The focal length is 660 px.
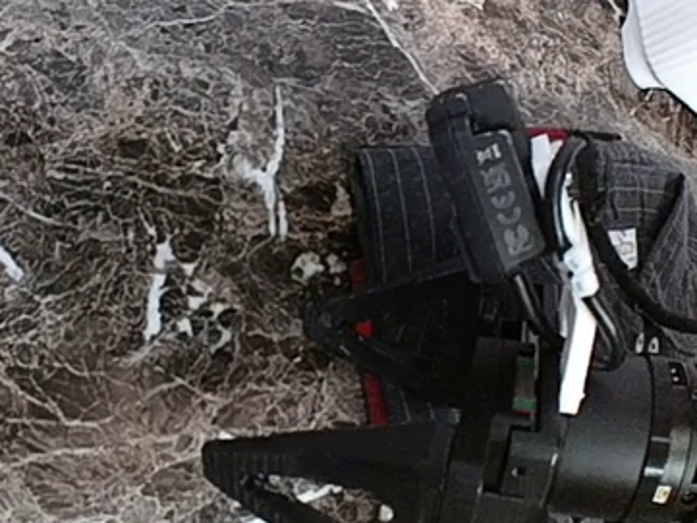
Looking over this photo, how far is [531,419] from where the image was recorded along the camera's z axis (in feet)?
0.574

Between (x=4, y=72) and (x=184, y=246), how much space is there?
0.100m

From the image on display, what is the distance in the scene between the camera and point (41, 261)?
8.83 inches

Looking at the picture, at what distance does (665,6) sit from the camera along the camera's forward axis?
0.461 m

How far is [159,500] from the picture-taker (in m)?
0.237

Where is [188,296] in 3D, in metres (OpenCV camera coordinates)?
(-0.063, 0.014, 0.257)

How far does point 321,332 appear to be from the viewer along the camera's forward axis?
0.285m

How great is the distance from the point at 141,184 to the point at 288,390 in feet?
0.346

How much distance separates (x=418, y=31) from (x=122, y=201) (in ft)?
0.658

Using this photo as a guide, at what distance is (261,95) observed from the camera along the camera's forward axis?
0.291 meters

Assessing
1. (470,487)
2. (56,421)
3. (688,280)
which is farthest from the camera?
(688,280)

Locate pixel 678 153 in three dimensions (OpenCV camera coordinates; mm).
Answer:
(294, -89, 533)

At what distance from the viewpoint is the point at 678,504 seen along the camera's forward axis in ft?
0.620

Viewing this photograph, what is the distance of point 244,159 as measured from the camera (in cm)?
28.1

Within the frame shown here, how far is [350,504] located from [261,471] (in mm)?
116

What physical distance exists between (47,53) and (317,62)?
131 millimetres

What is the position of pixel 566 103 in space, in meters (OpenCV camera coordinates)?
(0.153, -0.106, 0.435)

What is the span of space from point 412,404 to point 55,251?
16.5cm

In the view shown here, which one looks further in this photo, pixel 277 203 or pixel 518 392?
pixel 277 203

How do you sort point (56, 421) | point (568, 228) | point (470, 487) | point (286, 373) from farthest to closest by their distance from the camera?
point (286, 373)
point (56, 421)
point (568, 228)
point (470, 487)

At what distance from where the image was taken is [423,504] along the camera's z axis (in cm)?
15.8

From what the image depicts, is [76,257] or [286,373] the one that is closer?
[76,257]

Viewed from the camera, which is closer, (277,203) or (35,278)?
(35,278)
